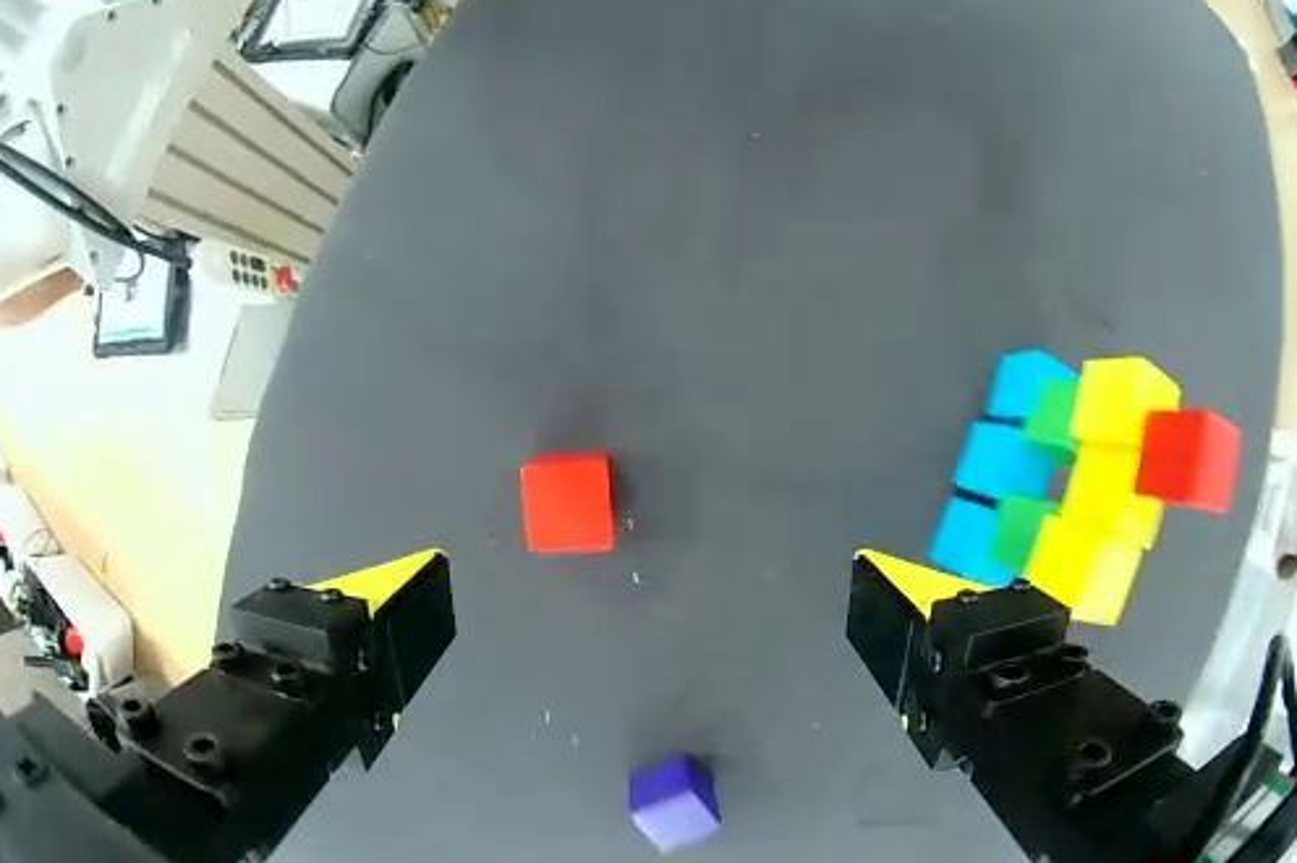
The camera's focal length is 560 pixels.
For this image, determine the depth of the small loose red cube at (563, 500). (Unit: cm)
The depth is 17.9 cm.
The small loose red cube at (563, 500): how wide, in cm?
Probably around 3.2 cm.
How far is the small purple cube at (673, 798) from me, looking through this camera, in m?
0.177 m.
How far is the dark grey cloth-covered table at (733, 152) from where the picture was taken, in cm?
22.1 cm.
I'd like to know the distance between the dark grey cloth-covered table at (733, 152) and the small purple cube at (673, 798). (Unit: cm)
About 27.4 cm apart.
